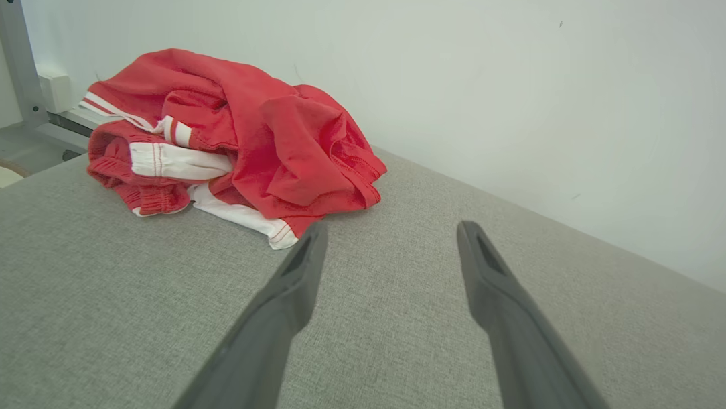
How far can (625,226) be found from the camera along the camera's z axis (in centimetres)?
59.4

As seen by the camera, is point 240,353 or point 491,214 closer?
point 240,353

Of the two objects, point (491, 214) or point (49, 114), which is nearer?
point (491, 214)

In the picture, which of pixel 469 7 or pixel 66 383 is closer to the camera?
pixel 66 383

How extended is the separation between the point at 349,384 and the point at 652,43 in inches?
25.27

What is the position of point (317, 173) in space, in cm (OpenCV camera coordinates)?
(-3.4, -2.3, 25.6)

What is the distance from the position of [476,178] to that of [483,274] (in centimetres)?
58.8

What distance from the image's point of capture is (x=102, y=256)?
23.4 centimetres

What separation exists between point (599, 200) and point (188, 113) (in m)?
0.68

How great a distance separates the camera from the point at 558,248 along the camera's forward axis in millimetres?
388

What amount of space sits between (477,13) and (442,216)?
0.37m

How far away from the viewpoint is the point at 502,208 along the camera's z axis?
0.44 m

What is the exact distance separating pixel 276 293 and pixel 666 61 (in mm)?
679

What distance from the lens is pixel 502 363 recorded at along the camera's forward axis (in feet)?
0.24

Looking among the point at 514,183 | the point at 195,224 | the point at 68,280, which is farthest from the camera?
the point at 514,183

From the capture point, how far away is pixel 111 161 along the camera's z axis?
0.27 metres

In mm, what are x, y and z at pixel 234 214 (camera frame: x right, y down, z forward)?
(-105, 8, 276)

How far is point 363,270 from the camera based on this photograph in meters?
0.27

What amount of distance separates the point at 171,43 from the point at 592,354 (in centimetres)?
86.5

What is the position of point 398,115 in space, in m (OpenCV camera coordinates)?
(0.069, -0.169, 0.630)

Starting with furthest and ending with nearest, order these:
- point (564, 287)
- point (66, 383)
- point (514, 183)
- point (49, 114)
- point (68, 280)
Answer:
point (49, 114), point (514, 183), point (564, 287), point (68, 280), point (66, 383)

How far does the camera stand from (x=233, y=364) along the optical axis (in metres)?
0.06

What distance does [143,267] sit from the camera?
0.23m
